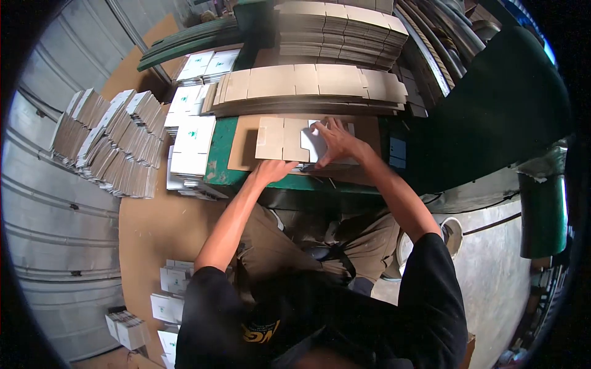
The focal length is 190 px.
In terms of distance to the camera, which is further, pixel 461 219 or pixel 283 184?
pixel 461 219

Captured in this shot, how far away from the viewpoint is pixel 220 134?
63.7 cm

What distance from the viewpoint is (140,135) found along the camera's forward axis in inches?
40.97

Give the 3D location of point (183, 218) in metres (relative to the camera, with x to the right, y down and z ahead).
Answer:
(-0.743, 0.246, 1.126)

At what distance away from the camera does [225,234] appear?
0.380 meters

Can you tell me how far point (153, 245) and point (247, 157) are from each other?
3.823 ft

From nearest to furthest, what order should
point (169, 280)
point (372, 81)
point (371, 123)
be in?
point (372, 81), point (371, 123), point (169, 280)

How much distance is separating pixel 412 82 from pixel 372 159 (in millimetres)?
521

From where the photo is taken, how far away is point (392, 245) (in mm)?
616

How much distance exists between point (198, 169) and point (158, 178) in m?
0.973

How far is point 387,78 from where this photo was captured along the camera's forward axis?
550mm

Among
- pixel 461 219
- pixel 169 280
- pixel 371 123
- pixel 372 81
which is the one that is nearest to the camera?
pixel 372 81

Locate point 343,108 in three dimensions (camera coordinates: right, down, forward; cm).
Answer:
(17.0, -24.5, 57.3)

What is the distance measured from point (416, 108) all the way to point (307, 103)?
0.423 meters

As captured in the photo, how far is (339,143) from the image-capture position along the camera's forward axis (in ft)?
1.481

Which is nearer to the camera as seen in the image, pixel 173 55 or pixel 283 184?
pixel 283 184

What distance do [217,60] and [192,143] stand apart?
0.502m

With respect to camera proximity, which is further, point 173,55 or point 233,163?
point 173,55

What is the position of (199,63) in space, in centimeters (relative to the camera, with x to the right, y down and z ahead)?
(-48.4, -62.4, 75.1)

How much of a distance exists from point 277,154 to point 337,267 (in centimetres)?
40.5

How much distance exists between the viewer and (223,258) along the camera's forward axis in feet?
1.217

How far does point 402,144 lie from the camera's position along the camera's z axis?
581 mm

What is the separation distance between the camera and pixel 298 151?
520mm
